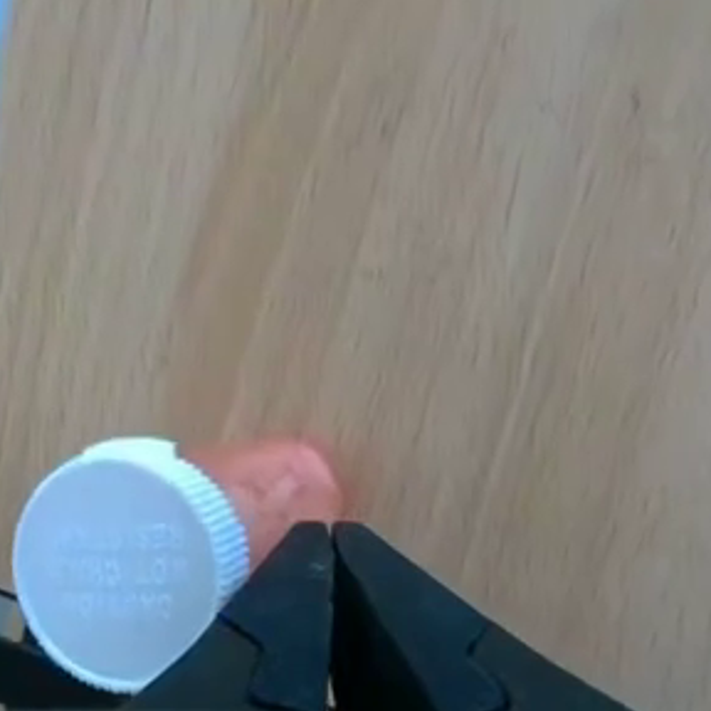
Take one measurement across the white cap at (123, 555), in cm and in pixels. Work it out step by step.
Actual span ≈ 2.6 cm
Edge pixels: (42, 643), (200, 473)
Span in pixels = √((200 − 42)² + (643 − 473)²) = 232 px
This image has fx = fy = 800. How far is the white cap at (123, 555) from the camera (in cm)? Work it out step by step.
Depth = focal length × actual span ÷ span in pixels = 800 × 2.6 ÷ 232 = 9.0 cm
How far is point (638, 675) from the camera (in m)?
0.127
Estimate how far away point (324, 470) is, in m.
0.137
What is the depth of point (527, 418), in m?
0.129
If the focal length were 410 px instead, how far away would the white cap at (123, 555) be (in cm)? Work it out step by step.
Depth = focal length × actual span ÷ span in pixels = 410 × 2.6 ÷ 232 = 4.6 cm
